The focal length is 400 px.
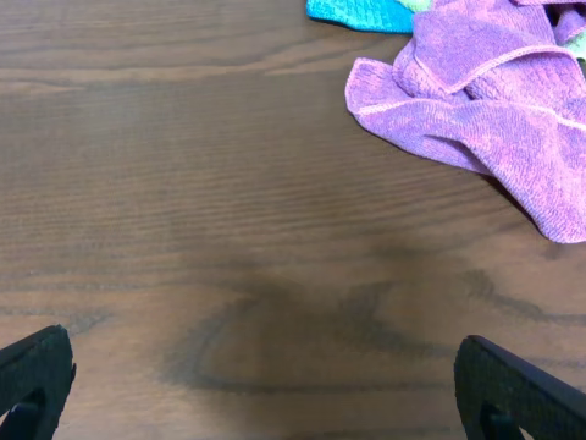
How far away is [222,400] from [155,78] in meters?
0.238

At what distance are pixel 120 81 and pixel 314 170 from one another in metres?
0.169

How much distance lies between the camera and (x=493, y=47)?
27.8 cm

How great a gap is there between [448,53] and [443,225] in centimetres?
12.8

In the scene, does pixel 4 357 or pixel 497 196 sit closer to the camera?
pixel 4 357

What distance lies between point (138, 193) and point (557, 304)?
10.04 inches

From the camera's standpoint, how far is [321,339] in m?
0.211

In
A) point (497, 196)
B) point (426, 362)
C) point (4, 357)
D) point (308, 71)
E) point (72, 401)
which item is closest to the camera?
point (4, 357)

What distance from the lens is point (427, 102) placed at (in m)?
0.257

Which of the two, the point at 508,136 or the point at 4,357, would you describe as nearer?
the point at 4,357

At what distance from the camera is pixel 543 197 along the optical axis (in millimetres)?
238

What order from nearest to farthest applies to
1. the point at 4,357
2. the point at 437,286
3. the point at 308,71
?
the point at 4,357 → the point at 437,286 → the point at 308,71

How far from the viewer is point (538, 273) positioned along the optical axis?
241 mm

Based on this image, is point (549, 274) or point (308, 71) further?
point (308, 71)

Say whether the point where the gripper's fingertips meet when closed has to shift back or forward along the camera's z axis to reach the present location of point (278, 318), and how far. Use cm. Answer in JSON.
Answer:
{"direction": "forward", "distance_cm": 12.0}

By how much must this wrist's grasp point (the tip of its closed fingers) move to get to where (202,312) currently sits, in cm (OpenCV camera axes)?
(-4.2, 1.6, 11.8)

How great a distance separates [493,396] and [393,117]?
0.210 meters

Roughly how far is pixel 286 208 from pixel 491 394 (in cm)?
17.6

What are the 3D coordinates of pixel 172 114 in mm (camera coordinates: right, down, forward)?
(-88, -77, 283)

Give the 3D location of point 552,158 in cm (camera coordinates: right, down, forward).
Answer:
(15.1, -3.6, 24.2)

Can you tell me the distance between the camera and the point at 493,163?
9.39 inches

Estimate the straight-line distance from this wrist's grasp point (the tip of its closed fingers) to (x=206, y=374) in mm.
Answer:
117

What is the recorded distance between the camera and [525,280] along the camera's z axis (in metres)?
0.238

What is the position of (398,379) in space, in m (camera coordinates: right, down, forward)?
(0.053, 0.080, 0.204)

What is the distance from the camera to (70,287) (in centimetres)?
21.2

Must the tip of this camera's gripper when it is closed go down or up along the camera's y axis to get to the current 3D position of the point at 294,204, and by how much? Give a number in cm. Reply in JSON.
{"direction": "up", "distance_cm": 4.4}

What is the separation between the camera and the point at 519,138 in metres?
0.239
